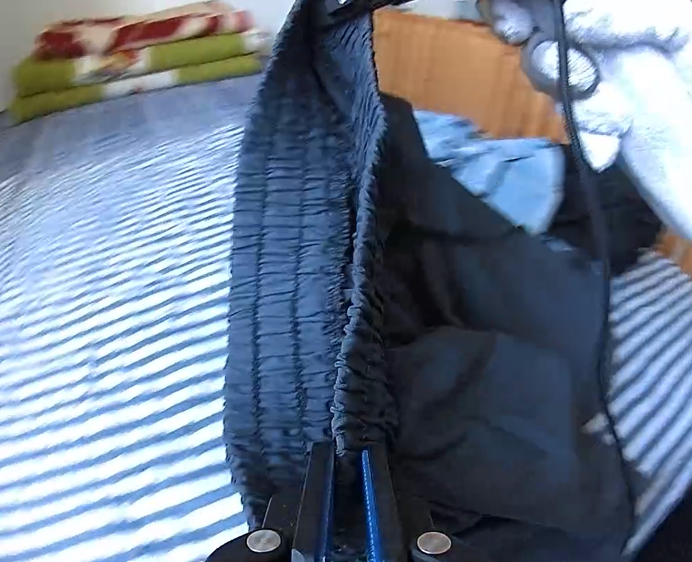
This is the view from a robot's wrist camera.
**depth of the striped bed at (66, 259)
A rough figure will do.**
50 centimetres

**Camera distance of the point at (21, 383)? A rough figure will do.**
34 centimetres

**Give me the range from the camera to the point at (190, 241). A rough figure will do.**
54 centimetres

**What distance separates the point at (114, 335) from the camera? A rough figure will do.**
40 centimetres

**Which is farther out, the point at (200, 504) or the point at (46, 29)?**
the point at (46, 29)

**The striped bed at (66, 259) to the point at (46, 29), how far? A rough figure will do.**
128 centimetres

**depth from camera for the point at (439, 55)
A rough figure will do.**
114 centimetres

